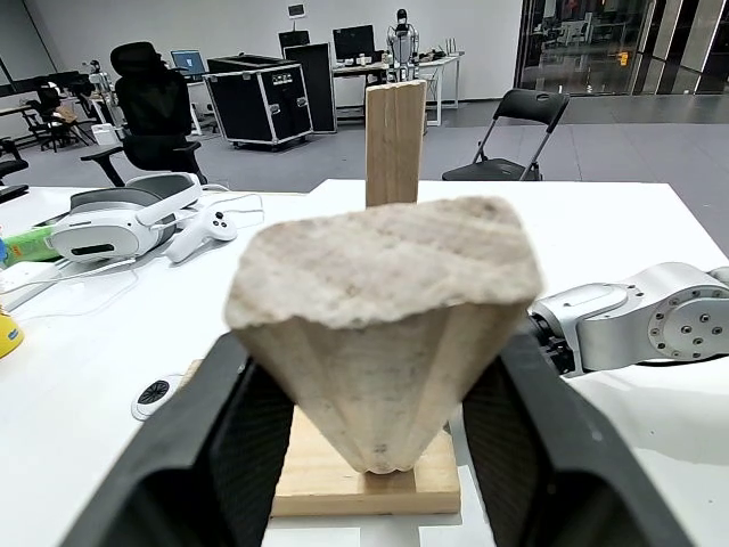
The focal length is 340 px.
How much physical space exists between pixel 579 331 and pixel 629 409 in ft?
0.311

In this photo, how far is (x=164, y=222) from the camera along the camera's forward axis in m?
0.599

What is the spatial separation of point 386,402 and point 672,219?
2.051ft

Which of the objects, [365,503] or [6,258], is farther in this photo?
[6,258]

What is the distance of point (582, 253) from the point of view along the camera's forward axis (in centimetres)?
45.4

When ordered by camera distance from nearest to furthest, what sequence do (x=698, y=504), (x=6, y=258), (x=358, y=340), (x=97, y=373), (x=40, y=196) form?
(x=358, y=340), (x=698, y=504), (x=97, y=373), (x=6, y=258), (x=40, y=196)

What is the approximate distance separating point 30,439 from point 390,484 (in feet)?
1.083

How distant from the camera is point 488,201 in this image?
0.198 feet

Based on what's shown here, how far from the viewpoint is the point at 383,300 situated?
53mm

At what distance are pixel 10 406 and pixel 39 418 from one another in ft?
0.160

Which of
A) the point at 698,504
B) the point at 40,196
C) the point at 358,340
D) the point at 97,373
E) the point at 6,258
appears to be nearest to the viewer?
the point at 358,340

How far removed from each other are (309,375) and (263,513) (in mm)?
30

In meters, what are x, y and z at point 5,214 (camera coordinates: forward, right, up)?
(0.863, -0.932, 0.212)

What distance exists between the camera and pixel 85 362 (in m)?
0.381

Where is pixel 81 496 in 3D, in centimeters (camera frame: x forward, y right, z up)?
(25.7, -21.9, -14.9)

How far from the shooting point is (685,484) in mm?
223

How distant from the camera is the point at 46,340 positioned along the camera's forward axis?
42.4cm

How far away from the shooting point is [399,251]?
0.057 metres

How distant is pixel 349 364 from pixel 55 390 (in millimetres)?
439

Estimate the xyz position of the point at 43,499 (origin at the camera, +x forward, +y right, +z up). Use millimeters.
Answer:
(258, -250, -154)

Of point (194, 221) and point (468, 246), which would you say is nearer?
point (468, 246)

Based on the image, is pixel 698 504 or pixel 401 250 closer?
pixel 401 250

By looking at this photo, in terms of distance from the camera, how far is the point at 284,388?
0.246 ft
